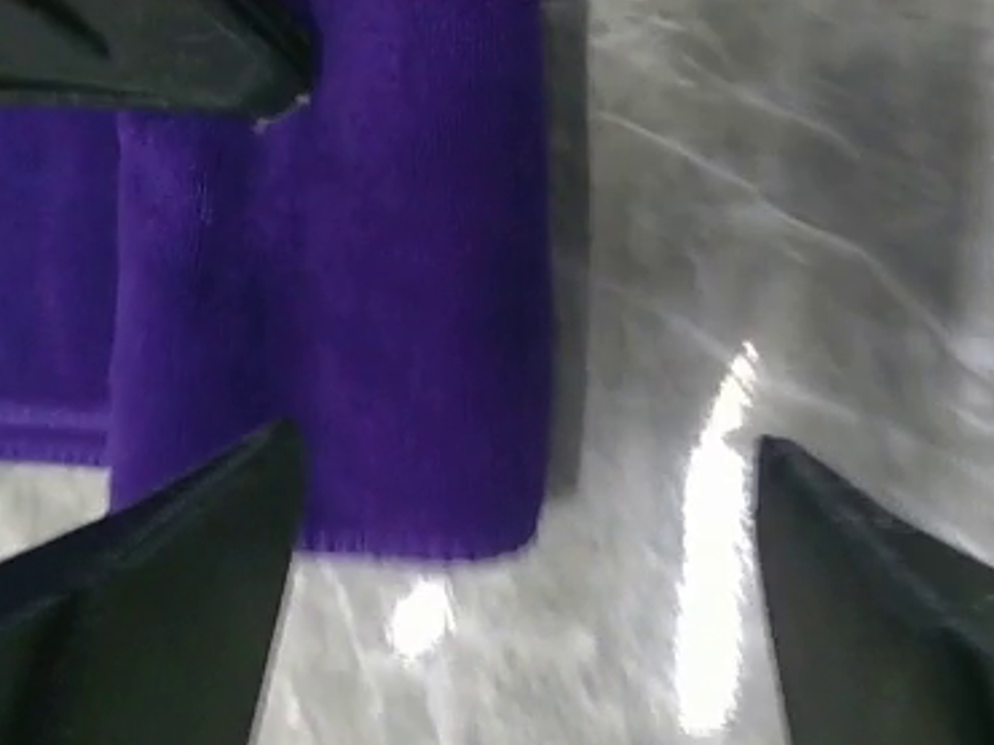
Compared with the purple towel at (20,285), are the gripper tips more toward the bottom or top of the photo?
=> Bottom
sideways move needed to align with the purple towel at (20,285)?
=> Left: 12.8 cm
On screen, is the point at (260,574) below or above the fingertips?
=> Below
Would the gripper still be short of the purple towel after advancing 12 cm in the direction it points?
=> No
